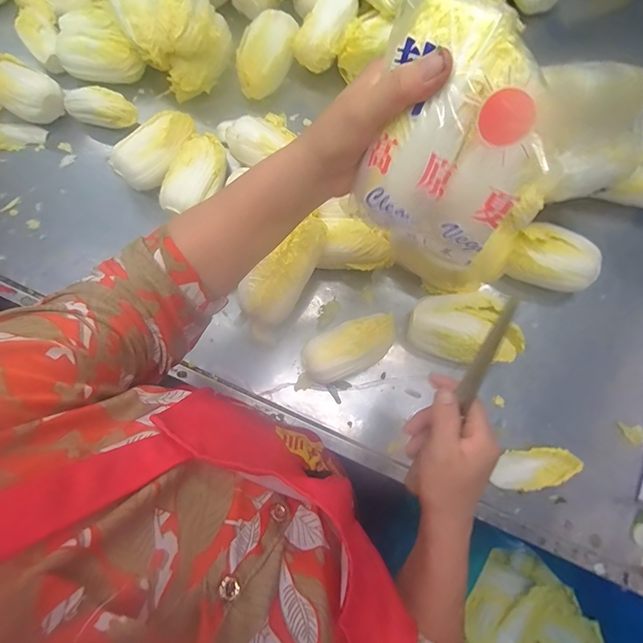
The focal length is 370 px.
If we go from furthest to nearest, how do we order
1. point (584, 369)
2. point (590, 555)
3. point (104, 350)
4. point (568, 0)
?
point (568, 0), point (584, 369), point (590, 555), point (104, 350)

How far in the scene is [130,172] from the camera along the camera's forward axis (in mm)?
554

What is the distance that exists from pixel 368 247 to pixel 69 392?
385mm

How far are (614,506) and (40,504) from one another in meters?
0.640

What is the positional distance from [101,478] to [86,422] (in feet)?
0.132

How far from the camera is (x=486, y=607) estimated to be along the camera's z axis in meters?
0.597

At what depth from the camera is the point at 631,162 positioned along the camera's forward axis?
46.2 centimetres

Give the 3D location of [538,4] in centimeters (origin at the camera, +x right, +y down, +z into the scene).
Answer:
(37.8, -55.0, 64.4)

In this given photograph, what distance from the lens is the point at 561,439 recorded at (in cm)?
50.9

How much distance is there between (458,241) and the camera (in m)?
0.256

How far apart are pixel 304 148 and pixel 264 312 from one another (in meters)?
0.264

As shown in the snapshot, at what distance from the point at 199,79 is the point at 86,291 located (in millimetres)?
503

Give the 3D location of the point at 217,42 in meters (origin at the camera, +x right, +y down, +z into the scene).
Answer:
(-0.164, -0.439, 0.583)

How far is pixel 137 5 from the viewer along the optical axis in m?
0.563

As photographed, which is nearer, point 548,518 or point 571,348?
point 548,518

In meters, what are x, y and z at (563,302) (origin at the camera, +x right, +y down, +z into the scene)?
(0.371, -0.029, 0.567)

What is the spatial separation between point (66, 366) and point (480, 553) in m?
0.499

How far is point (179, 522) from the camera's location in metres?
0.207

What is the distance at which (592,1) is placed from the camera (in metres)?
0.689

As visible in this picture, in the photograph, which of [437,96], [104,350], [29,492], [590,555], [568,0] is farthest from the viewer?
[568,0]

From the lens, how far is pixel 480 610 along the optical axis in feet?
1.968

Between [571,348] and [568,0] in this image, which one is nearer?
[571,348]
